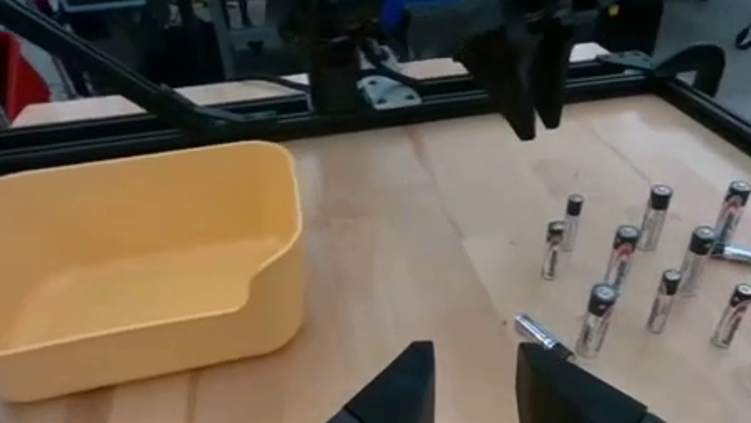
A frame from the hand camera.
If the robot turned its wrist camera as little as possible so that the silver battery at (602,291) just slipped out of view, would it turn right or left? left
To drop the silver battery at (602,291) out of the shot soonest, which way should the camera pan, left or right? left
